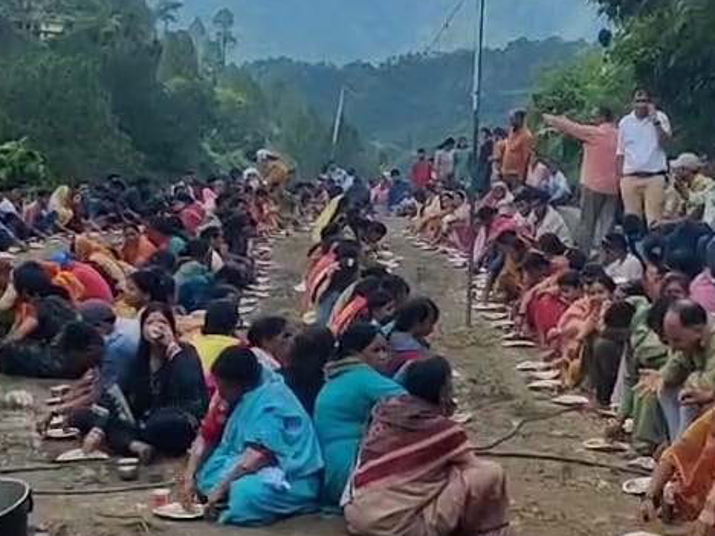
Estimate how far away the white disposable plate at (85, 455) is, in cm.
886.7
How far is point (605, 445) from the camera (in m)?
9.352
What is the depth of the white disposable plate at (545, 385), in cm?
1132.8
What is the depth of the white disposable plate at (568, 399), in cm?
1071.9
